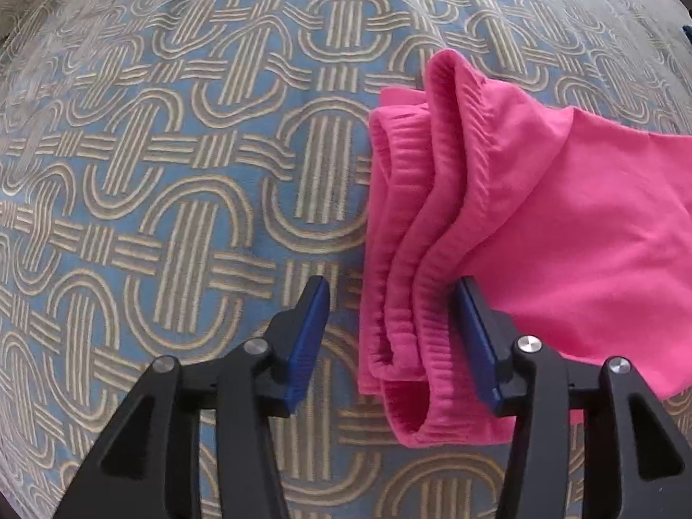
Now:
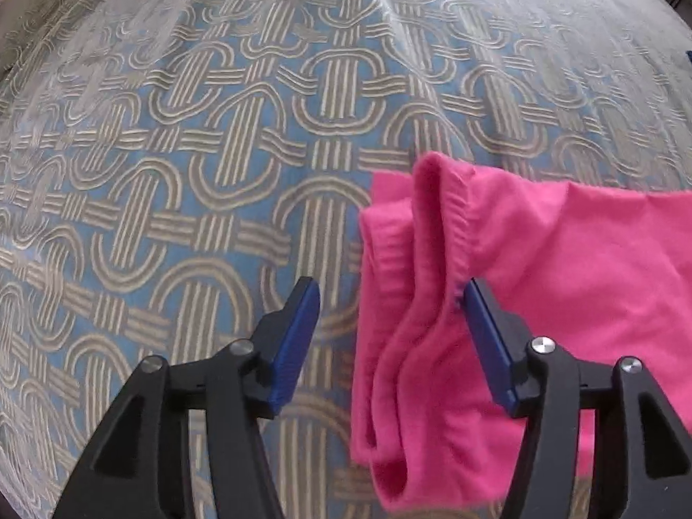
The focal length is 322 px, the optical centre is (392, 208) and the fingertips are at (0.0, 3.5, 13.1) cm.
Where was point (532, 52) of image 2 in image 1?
[532, 5]
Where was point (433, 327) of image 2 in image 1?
[456, 220]
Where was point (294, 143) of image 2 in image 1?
[300, 69]
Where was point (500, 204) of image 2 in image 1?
[513, 111]
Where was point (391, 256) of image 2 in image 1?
[407, 145]
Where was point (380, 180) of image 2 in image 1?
[389, 93]
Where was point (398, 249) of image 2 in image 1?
[414, 138]
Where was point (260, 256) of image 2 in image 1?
[262, 169]
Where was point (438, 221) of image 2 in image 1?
[456, 112]
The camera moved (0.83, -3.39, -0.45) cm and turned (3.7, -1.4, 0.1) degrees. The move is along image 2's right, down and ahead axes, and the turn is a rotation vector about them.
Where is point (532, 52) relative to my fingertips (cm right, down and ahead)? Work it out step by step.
Same point in image 1: (532, 5)
Lens distortion: too large to triangulate
Estimated depth ≈ 26.3 cm
Right of the camera ≈ 13.6 cm
Down from the camera ≈ -15.0 cm
From the fingertips = (right, down, depth) - fingertips = (13.6, -15.0, 26.3) - (0.0, 3.5, 13.1) = (13.6, -18.5, 13.2) cm
Between the fingers? no
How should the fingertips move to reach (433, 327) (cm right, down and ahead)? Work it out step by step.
Same point in image 1: (456, 220)
Lens distortion: small
Without the rotation = (456, 220) rotated by (-3.7, 1.4, -0.1) degrees = (465, 241)
Parallax in y = 241 - 327 = -86 px
Pixels from centre = 241 - 208 = 33 px
Depth = (focal length * move down - pixels from centre * move ahead) / parallax = (322 * (-3.39) - 33 * (-0.45)) / (-86) = (-1091.58 - (-14.85)) / (-86) = -1076.73 / (-86) = 12.5 cm
Right of the camera ≈ 1.7 cm
Down from the camera ≈ 4.9 cm
From the fingertips = (right, down, depth) - fingertips = (1.7, 4.9, 12.5) - (0.0, 3.5, 13.1) = (1.7, 1.4, -0.6) cm
Between the fingers? maybe
